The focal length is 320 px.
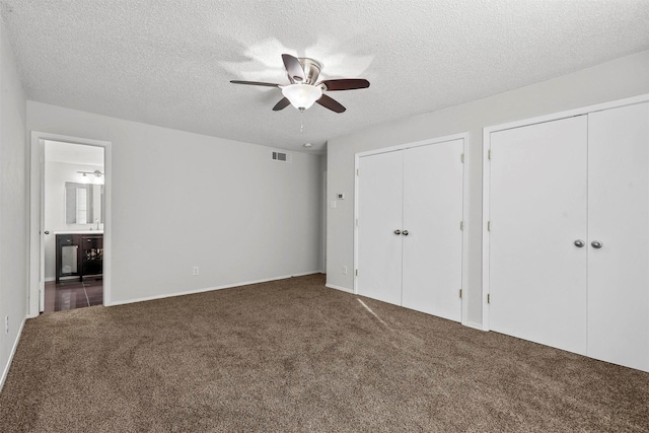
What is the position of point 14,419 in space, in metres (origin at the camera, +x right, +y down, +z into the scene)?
(-1.67, 1.09, 1.71)

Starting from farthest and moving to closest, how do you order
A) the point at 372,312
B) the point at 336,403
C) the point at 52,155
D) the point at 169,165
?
the point at 52,155, the point at 169,165, the point at 372,312, the point at 336,403

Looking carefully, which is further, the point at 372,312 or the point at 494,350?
the point at 372,312

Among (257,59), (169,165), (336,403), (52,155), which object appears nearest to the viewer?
(336,403)

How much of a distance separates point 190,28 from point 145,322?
2.79m

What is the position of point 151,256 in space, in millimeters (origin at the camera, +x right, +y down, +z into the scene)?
(-2308, 528, 4254)

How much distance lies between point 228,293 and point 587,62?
461 centimetres

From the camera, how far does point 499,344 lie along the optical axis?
9.18 ft

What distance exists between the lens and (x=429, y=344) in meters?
2.78

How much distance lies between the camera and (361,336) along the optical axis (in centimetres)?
297

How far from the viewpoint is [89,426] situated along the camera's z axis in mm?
1676

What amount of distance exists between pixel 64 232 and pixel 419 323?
19.8 ft

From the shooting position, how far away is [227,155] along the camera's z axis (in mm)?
4961

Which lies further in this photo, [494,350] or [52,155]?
[52,155]

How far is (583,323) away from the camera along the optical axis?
260 cm

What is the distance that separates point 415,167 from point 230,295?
2.99 m

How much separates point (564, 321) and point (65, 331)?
452 cm

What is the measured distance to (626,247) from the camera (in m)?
2.40

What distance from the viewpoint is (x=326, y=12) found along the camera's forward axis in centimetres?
188

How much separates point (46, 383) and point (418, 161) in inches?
149

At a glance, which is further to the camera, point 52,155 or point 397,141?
point 52,155

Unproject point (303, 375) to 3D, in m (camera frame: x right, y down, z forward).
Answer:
(-0.15, 1.11, 2.23)

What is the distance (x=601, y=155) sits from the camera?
8.23 feet
